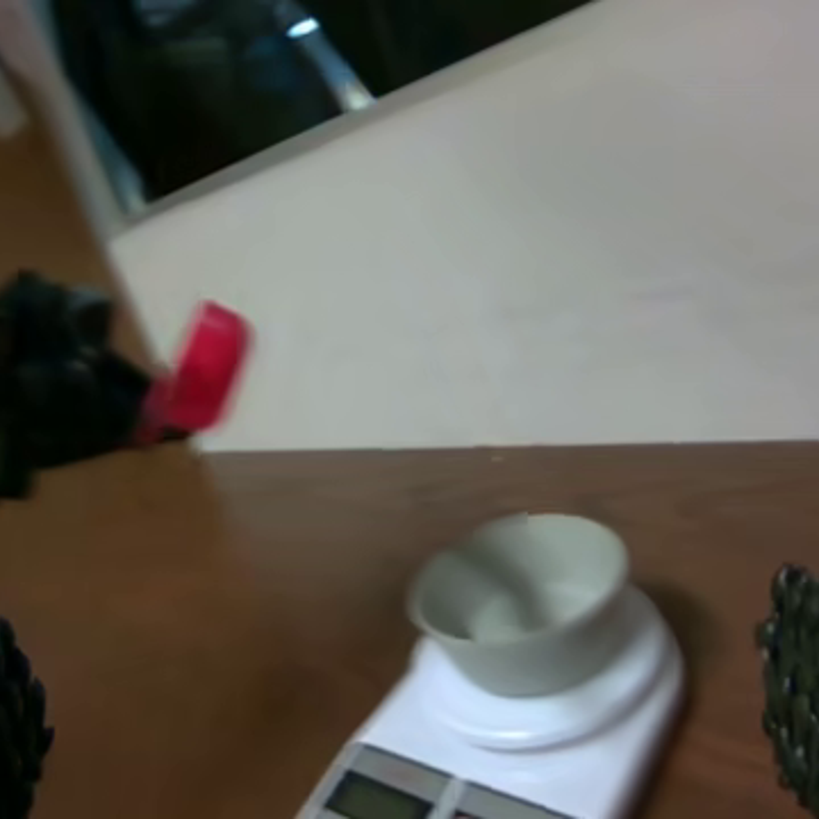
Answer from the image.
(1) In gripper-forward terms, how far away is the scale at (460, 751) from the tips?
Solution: 207 mm
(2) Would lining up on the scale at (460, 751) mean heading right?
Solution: yes
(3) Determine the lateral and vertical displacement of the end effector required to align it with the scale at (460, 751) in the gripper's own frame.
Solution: 44 mm to the right, then 257 mm down
